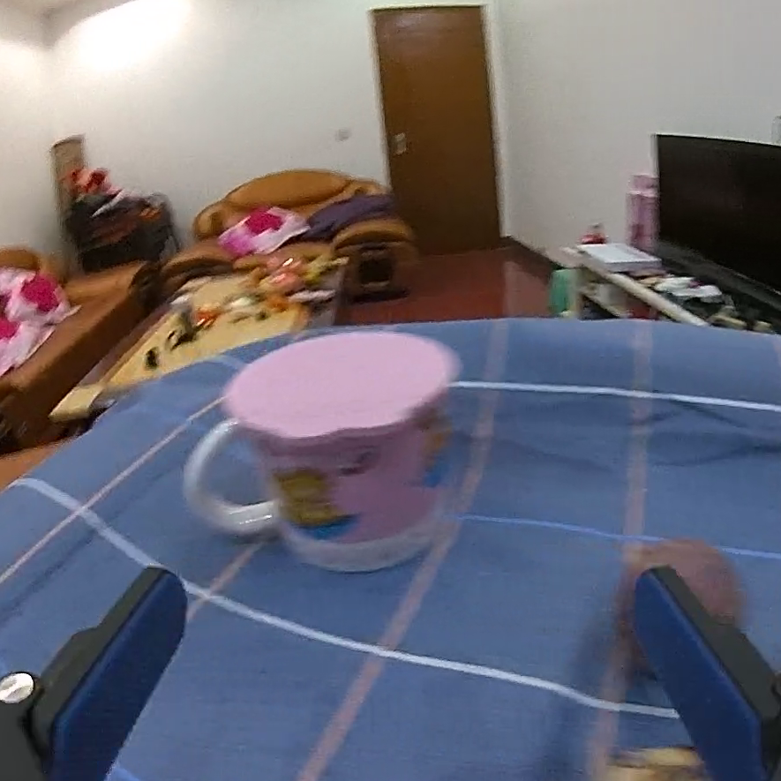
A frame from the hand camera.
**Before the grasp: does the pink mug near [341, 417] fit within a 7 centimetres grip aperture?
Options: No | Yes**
No

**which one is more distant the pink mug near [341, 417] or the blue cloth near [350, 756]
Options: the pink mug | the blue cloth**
the pink mug

